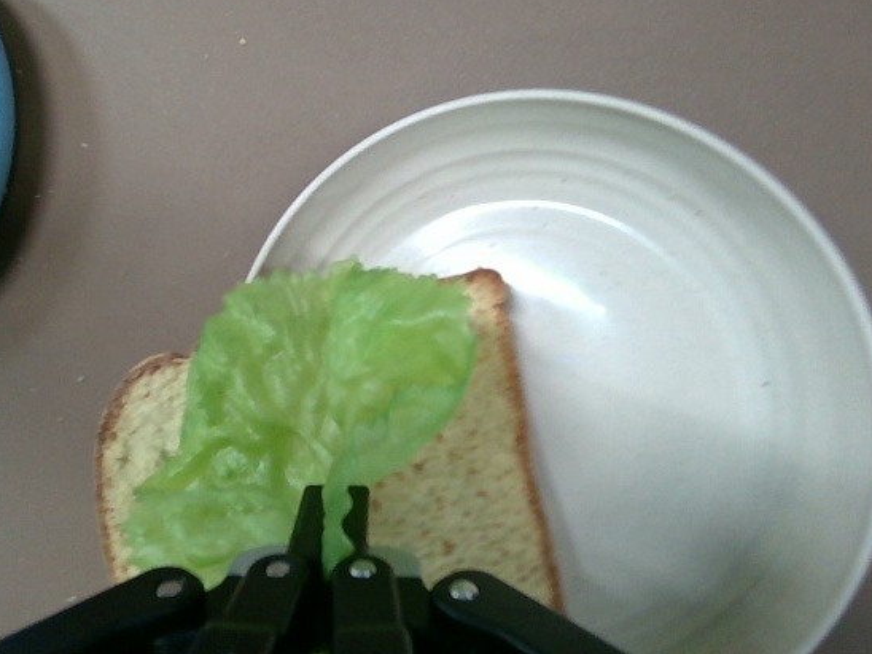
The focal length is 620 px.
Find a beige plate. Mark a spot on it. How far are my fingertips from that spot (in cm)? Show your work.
Where the fingertips would meet: pixel (338, 524), depth ≈ 16.4 cm
Beige plate: pixel (694, 392), depth ≈ 18.8 cm
Forward = object depth - fingertip depth = 18.8 - 16.4 = 2.4 cm
Right of the fingertips ≈ 10.8 cm
Down from the fingertips ≈ -3.2 cm
Distance = √(forward² + right² + down²) = √(2.4² + 10.8² + (-3.2)²) = 11.5 cm
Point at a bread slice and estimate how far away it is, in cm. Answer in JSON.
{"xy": [478, 471], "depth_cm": 18.8}
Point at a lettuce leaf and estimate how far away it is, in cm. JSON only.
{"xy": [319, 392], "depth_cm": 15.8}
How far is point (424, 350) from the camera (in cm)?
15.3
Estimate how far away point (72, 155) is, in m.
0.280
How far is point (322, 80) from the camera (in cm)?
24.2
